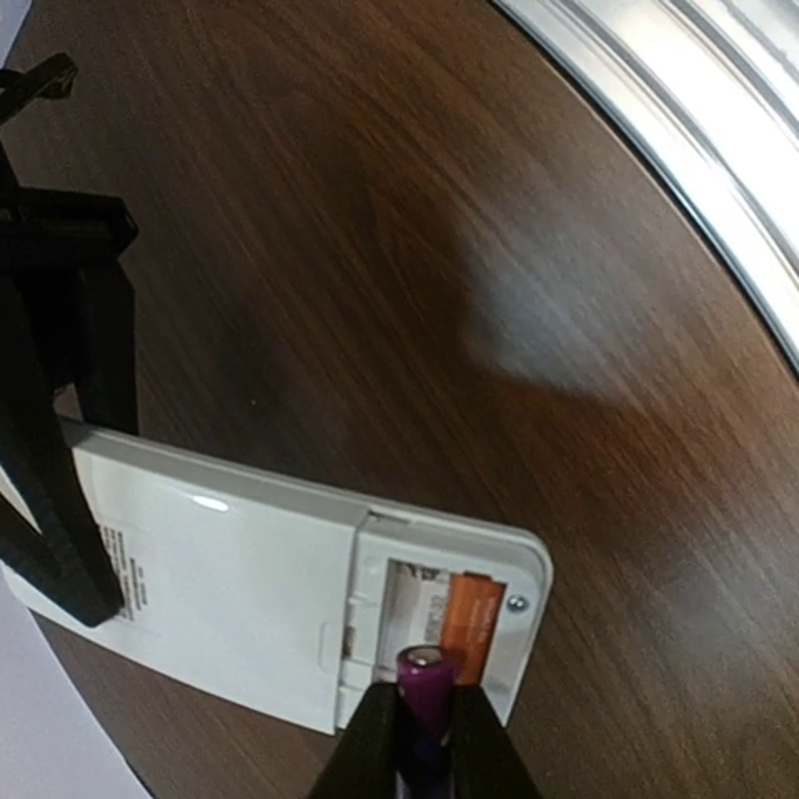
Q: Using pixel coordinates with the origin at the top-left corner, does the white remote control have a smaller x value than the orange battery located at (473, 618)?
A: yes
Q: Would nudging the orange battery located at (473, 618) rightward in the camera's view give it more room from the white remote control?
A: yes
